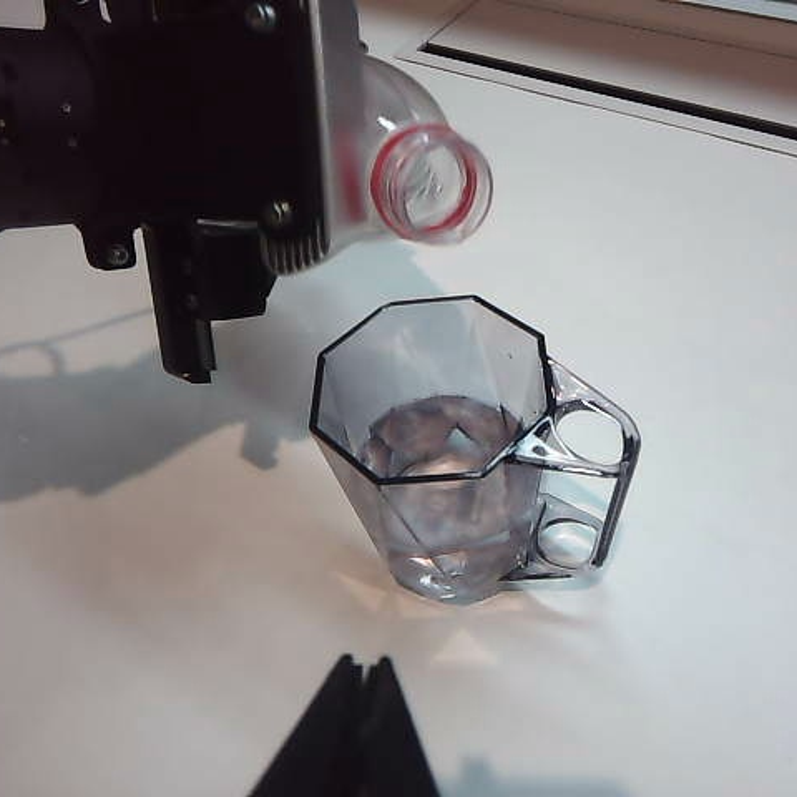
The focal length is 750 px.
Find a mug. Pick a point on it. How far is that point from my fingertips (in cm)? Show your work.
Where the fingertips would meet: pixel (368, 690), depth ≈ 9.6 cm
Mug: pixel (442, 399), depth ≈ 29.6 cm
Ahead = object depth − fingertip depth = 29.6 − 9.6 = 20.0 cm
Right of the fingertips ≈ 1.0 cm
Down from the fingertips ≈ -3.6 cm
Total distance = √(ahead² + right² + down²) = √(20.0² + 1.0² + (-3.6)²) = 20.3 cm
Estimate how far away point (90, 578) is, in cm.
32.6
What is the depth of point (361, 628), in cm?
30.0
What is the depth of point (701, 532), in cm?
31.2
